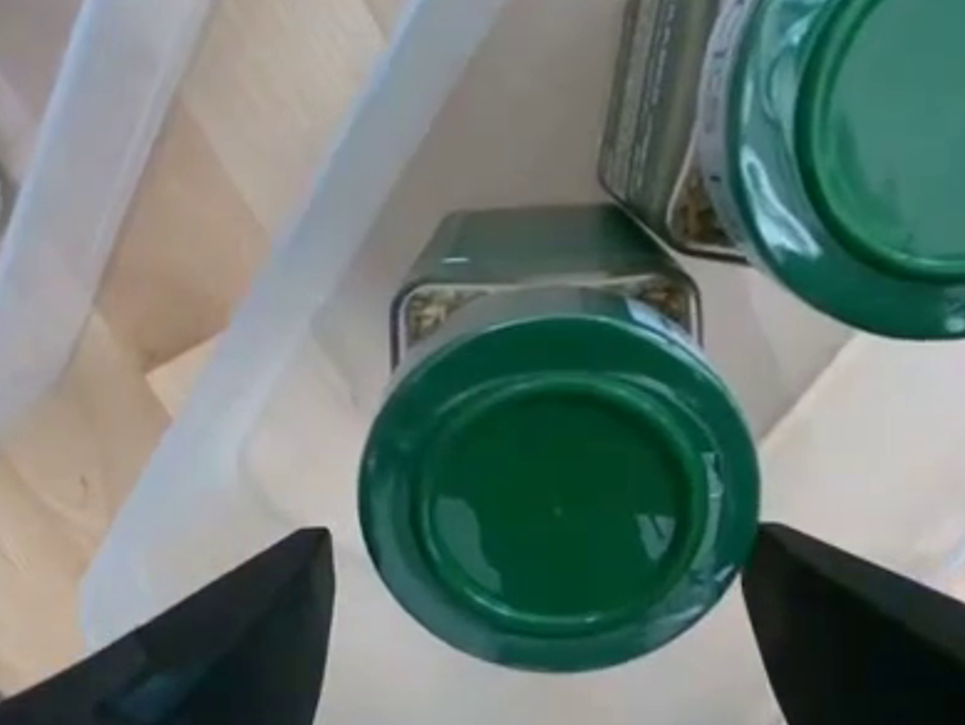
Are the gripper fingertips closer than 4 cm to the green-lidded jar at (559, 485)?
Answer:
Yes.
